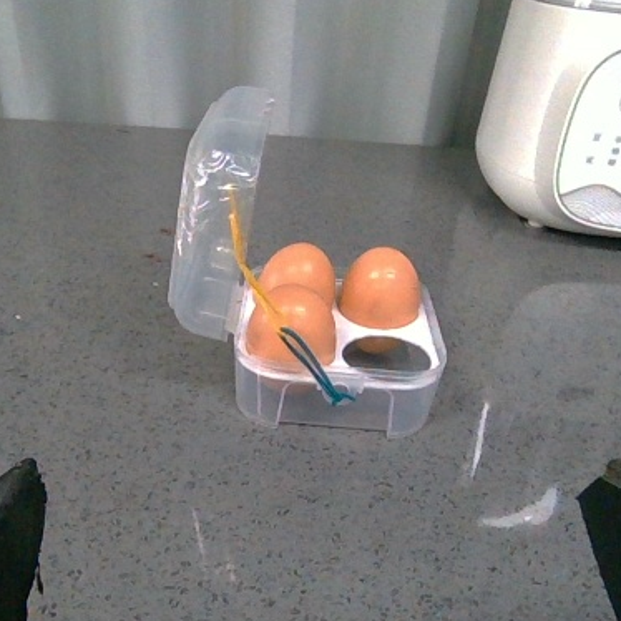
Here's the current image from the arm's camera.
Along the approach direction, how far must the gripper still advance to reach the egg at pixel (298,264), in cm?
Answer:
23.4 cm
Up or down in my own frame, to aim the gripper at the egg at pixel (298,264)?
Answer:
down
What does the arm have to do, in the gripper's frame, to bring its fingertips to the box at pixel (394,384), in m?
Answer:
right: 0.054 m; down: 0.095 m; forward: 0.172 m
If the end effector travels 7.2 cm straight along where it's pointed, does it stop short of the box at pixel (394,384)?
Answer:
yes
